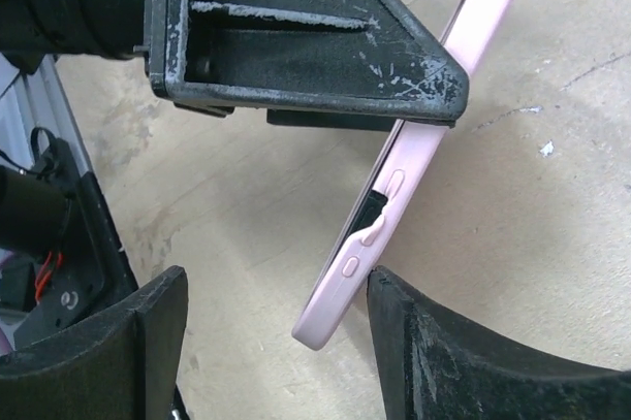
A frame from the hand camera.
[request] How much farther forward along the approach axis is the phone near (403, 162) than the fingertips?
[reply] 1.9 centimeters.
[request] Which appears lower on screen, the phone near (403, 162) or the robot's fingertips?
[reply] The robot's fingertips are lower in the image.
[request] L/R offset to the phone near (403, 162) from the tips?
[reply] Something like 3.8 centimeters right.
